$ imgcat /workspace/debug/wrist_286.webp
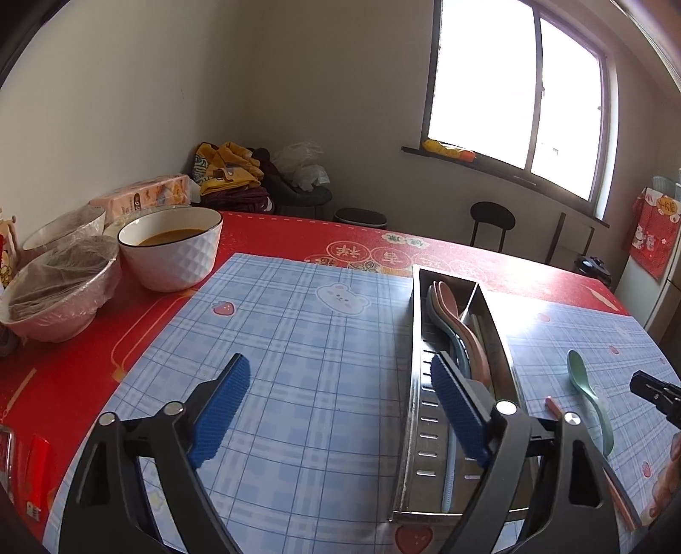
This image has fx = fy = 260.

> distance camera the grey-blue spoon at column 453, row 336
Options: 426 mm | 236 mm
236 mm
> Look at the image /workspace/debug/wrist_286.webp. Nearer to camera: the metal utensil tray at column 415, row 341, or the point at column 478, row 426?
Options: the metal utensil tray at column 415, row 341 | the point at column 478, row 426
the point at column 478, row 426
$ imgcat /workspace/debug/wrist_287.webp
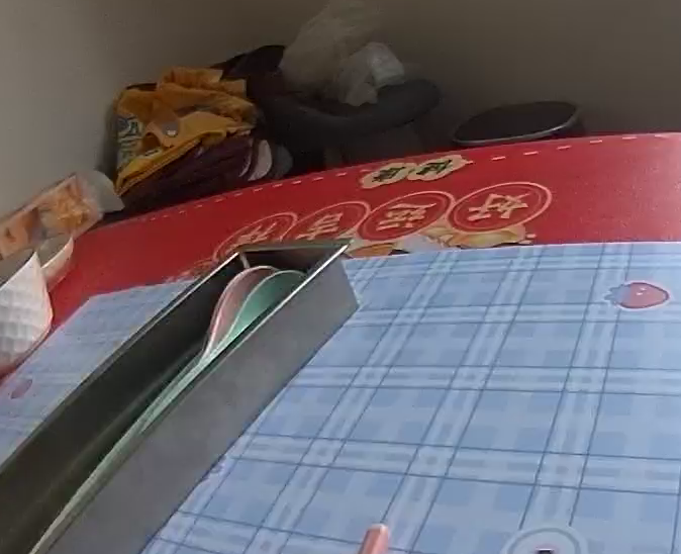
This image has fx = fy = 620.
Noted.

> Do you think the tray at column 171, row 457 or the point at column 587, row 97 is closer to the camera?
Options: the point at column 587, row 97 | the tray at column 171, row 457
the tray at column 171, row 457
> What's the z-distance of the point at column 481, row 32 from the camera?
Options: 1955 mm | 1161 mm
1161 mm
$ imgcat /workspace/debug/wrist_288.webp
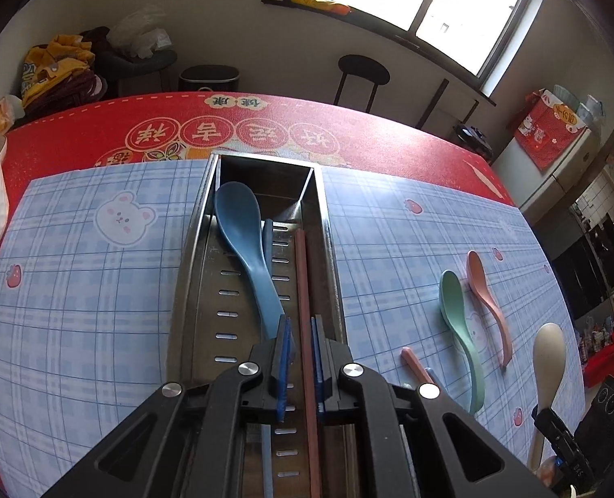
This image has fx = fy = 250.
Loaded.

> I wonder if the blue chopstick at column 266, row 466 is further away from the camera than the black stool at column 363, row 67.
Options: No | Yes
No
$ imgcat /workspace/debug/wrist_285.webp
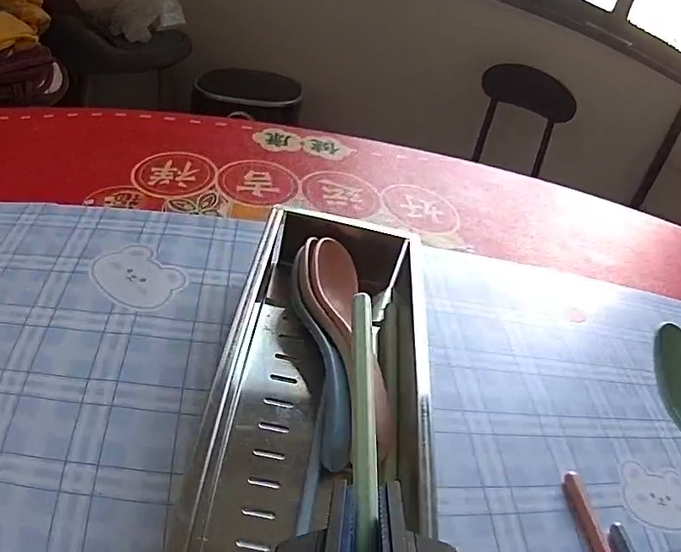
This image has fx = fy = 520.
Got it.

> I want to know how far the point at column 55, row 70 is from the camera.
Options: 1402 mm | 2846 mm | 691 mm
691 mm
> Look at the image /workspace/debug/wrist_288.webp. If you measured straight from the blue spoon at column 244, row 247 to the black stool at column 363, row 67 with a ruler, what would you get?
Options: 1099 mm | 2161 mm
1099 mm
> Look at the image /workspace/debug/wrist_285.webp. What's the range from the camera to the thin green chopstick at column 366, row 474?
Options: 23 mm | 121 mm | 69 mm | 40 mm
121 mm
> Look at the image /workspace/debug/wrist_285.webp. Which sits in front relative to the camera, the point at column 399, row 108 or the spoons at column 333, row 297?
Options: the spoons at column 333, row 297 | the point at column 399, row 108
the spoons at column 333, row 297
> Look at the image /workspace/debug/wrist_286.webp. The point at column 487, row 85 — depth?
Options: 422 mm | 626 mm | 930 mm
930 mm
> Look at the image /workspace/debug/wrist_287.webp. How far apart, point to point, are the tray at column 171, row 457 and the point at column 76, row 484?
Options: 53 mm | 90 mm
90 mm
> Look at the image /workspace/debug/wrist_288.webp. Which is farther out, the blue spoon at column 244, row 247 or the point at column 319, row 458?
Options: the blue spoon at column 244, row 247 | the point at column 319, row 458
the blue spoon at column 244, row 247
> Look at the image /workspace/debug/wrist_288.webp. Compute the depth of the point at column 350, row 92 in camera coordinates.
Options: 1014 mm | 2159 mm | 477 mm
1014 mm
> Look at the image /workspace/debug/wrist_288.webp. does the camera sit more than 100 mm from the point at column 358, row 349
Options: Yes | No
Yes
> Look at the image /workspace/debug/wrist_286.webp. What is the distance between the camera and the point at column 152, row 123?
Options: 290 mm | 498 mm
498 mm
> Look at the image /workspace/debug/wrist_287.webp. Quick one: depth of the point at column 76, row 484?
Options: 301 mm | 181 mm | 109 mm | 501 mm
301 mm
